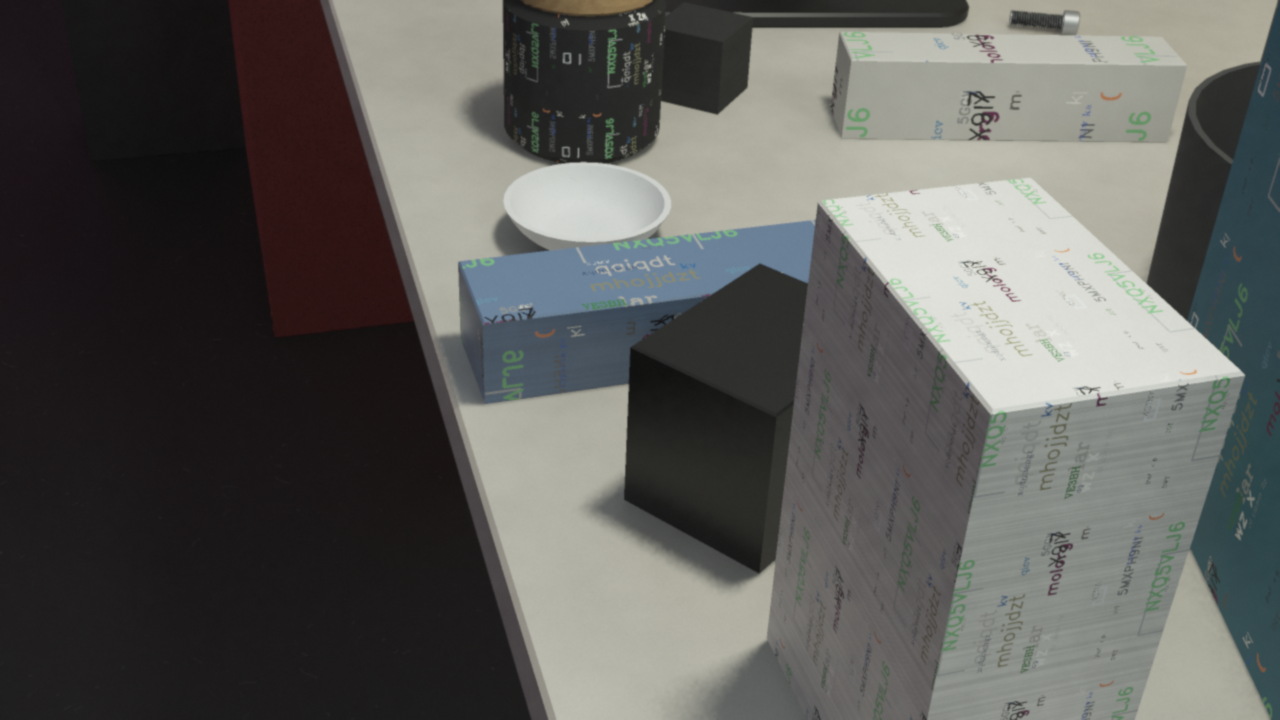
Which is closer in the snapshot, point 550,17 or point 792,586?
point 792,586

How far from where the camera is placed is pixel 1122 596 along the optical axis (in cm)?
37.2

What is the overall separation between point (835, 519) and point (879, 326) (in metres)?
0.070

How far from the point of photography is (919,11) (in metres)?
0.947

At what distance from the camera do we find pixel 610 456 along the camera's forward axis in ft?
1.875

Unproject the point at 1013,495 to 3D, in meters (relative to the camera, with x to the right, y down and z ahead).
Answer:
(0.085, 0.031, 0.341)

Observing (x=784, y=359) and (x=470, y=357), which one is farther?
(x=470, y=357)

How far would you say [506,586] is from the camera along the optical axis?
51.6 cm

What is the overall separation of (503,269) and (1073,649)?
303 millimetres

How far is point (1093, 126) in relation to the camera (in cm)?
81.4

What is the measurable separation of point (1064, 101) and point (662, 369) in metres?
0.397

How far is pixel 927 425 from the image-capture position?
1.165ft

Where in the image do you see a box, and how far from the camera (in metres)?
(718,415), 0.498 metres

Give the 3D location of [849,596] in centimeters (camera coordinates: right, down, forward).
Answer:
(5.8, 6.6, 41.7)

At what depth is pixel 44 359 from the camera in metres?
2.186

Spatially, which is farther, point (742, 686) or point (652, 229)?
point (652, 229)

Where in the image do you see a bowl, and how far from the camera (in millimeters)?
(586, 205), 727 millimeters

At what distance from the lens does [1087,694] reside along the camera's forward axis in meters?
0.391

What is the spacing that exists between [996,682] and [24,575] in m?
1.665
